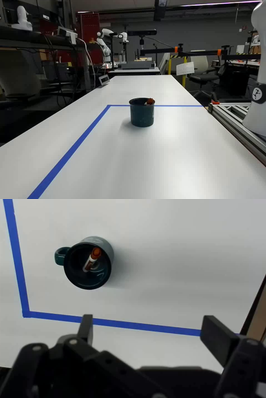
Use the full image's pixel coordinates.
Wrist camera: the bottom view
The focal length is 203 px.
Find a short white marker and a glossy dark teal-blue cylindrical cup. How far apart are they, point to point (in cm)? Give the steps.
Short white marker: pixel (90, 262), depth ≈ 42.6 cm
Glossy dark teal-blue cylindrical cup: pixel (76, 274), depth ≈ 45.3 cm
Offset across the image ≈ 4.1 cm
Depth offset = 45.3 − 42.6 = 2.7 cm
Distance = √(offset across the image² + depth offset²) = √(4.1² + 2.7²) = 4.9 cm
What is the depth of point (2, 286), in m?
0.59
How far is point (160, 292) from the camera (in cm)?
53.3
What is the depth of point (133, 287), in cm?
53.6
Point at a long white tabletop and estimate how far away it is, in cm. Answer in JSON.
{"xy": [165, 301], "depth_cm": 54.4}
